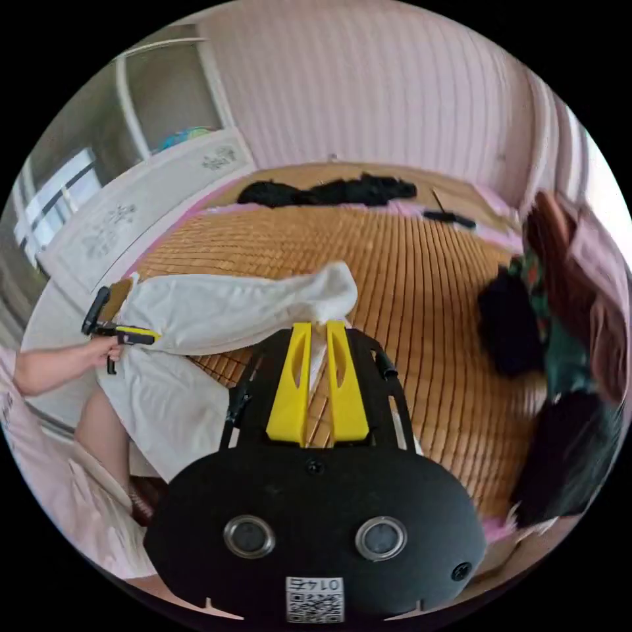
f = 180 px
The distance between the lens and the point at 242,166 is 1330 mm.
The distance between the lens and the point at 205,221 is 875 mm.
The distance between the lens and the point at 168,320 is 426 mm.
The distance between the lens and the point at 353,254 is 517 mm.
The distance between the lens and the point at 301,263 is 519 mm.
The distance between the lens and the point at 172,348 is 379 mm.
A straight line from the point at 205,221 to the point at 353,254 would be 934 mm long.
